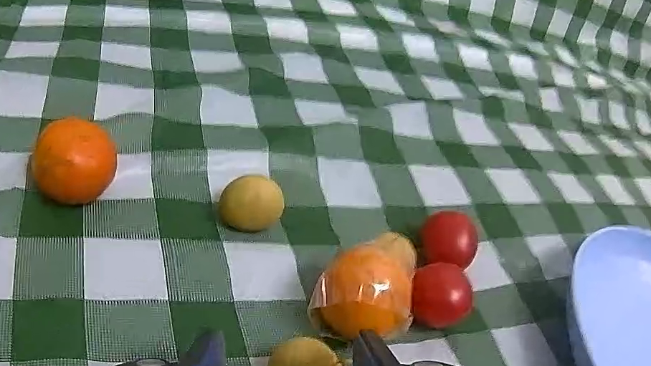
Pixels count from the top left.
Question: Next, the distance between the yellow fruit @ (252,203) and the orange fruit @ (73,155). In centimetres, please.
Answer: 8.3cm.

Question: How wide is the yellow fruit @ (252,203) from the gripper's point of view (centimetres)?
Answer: 3.0cm.

